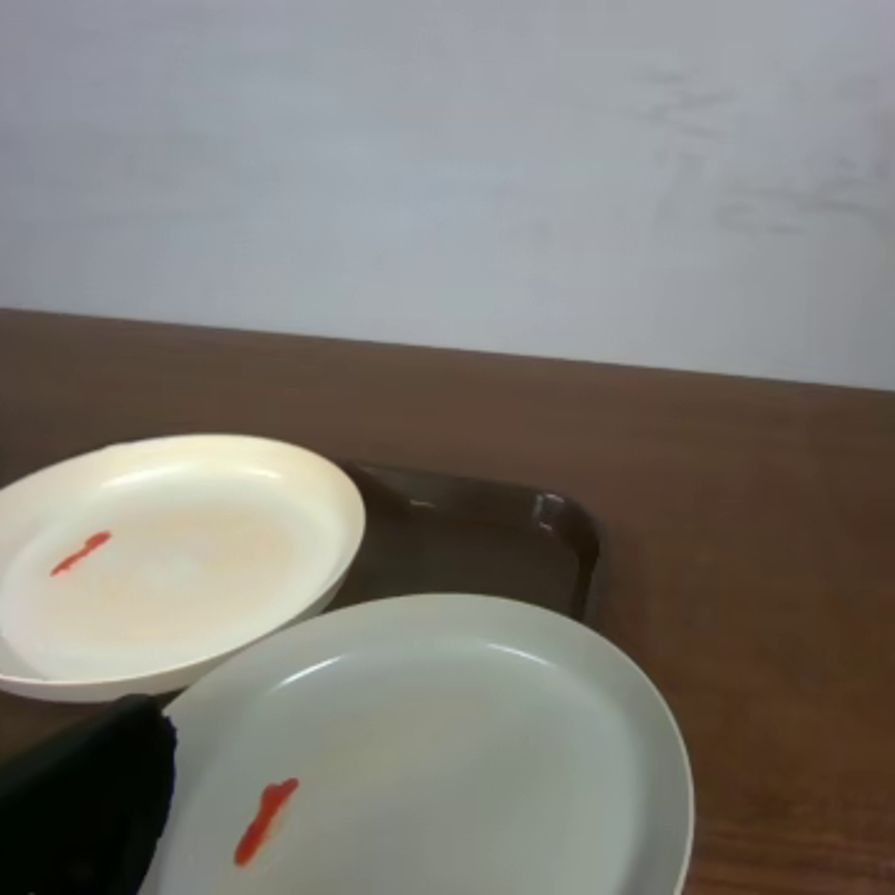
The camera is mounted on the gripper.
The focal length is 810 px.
What is the distance that the fingertips are from the plate at (170, 545), in cm? -> 36.0 centimeters in a straight line.
